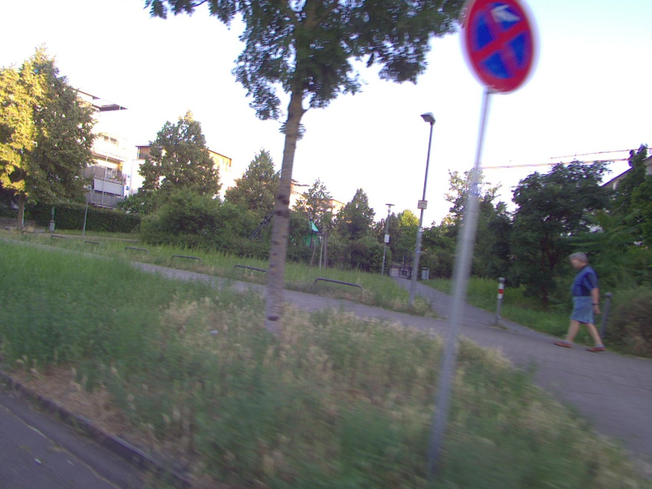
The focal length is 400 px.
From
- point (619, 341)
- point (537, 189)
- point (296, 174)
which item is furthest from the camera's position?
point (537, 189)

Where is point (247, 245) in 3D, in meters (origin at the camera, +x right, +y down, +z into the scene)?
(-4.48, 0.06, 22.67)

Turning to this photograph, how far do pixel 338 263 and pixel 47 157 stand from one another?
719 inches

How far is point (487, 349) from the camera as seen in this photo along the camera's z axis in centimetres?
626

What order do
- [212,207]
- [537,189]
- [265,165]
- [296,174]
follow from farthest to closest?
1. [265,165]
2. [212,207]
3. [537,189]
4. [296,174]

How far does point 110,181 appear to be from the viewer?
47.0 meters

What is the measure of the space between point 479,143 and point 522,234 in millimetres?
11660

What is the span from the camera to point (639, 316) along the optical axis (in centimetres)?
781

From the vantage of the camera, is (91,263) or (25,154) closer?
(91,263)

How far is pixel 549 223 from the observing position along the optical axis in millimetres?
12862

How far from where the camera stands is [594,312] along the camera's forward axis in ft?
24.1

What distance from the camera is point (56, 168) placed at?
24.4 metres

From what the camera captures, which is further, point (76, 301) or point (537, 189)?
point (537, 189)

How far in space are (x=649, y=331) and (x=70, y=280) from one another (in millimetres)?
10218

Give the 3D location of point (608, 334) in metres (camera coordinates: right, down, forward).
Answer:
(5.61, 1.73, 8.12)

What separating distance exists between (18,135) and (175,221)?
9.34 meters

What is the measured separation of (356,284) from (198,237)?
13.0 meters

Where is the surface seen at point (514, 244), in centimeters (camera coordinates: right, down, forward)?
(677, 2, 1463)

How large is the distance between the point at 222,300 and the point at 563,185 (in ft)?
35.7

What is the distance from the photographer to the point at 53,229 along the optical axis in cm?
3165

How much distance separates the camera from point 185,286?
8.22 metres

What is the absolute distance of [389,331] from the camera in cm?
647

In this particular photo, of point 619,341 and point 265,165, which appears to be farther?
point 265,165
